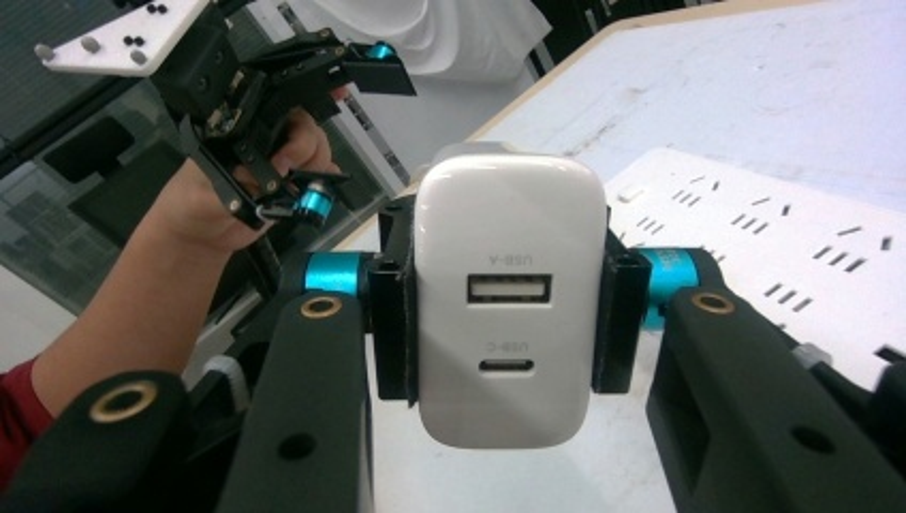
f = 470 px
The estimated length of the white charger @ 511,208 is 60 mm.
